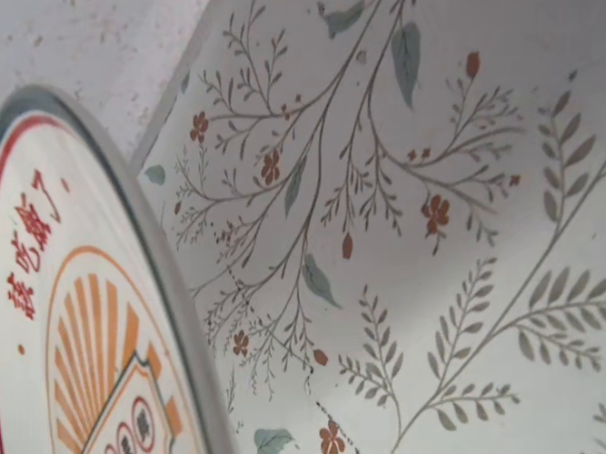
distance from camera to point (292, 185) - 30.8 centimeters
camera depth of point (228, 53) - 35.6 centimeters
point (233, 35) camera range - 35.5 centimeters
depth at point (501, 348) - 21.7 centimeters
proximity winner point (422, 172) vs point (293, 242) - point (422, 172)
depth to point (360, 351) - 26.6 centimeters
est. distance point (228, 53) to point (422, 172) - 15.4 centimeters
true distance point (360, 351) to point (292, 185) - 8.7 centimeters
